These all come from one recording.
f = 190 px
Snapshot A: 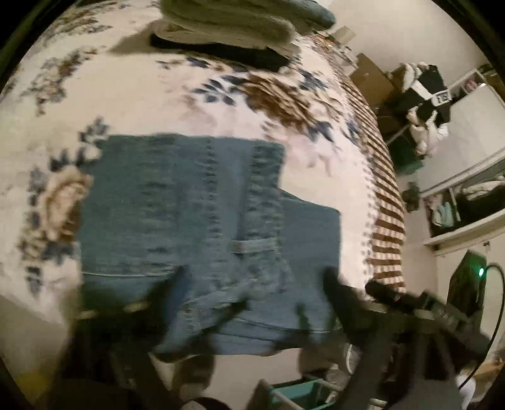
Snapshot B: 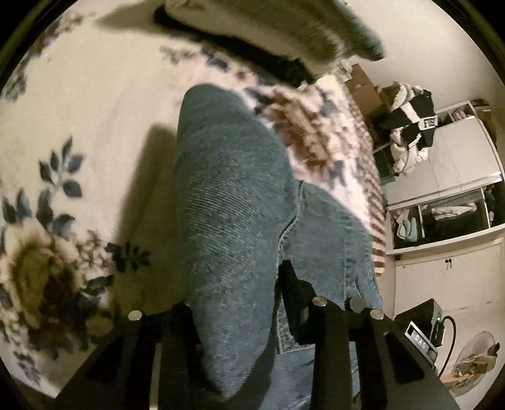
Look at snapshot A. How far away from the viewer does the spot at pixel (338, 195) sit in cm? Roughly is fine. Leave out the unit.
36

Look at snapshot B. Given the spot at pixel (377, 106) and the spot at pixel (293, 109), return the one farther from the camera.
spot at pixel (377, 106)

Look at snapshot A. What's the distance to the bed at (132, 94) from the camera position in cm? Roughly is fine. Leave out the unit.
23

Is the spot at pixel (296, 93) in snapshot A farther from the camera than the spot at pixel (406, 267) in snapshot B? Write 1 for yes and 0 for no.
0

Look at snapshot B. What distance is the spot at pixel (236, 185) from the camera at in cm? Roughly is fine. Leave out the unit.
10

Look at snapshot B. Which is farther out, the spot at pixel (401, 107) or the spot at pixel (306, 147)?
spot at pixel (401, 107)

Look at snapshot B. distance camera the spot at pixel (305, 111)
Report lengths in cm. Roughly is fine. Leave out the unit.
34

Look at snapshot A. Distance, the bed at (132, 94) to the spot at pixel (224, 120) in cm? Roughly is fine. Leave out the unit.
17

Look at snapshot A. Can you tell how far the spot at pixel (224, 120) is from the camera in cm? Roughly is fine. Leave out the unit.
29

